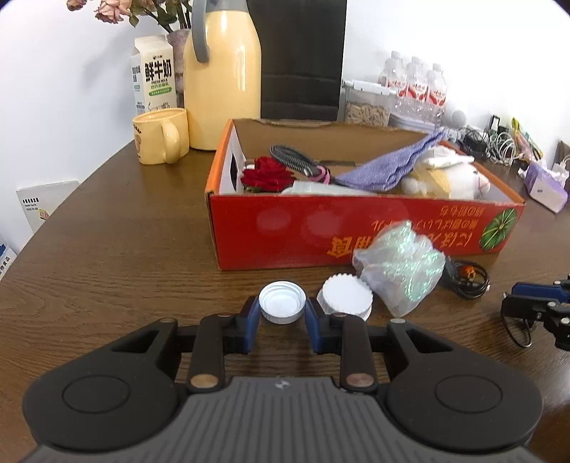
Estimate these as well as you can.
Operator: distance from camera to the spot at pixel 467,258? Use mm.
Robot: About 237 millimeters from the camera.
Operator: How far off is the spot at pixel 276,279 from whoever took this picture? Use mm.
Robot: Roughly 210 millimeters from the viewpoint.
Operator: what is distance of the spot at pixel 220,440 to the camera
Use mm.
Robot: Its depth is about 40 millimeters.
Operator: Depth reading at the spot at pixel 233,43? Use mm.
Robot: The camera is 332 millimeters from the spot at pixel 233,43.
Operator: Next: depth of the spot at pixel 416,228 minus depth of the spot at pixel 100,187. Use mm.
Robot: -131 millimeters, approximately.
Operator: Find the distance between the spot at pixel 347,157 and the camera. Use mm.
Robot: The spot at pixel 347,157 sits about 399 millimeters away.
